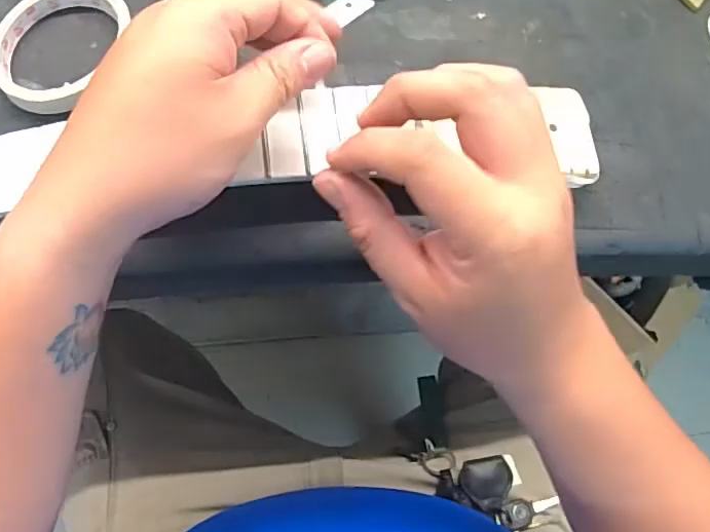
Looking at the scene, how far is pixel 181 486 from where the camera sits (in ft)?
1.616

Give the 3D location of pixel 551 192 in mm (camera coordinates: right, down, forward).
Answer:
(77, -31, 240)

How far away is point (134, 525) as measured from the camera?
1.590ft

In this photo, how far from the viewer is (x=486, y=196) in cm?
22.6

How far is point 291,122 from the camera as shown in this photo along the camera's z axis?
13.07 inches

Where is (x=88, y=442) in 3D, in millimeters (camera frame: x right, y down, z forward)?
(-239, 153, 514)

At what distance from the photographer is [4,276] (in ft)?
0.698

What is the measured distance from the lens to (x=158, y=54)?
21.5cm

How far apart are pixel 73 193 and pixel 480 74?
0.157 meters

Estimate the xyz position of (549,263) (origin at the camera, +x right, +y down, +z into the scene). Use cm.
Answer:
(7.7, -0.3, 24.3)

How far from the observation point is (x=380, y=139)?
0.236 m

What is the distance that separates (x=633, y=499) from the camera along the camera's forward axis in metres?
0.287

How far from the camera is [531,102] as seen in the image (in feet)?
0.828
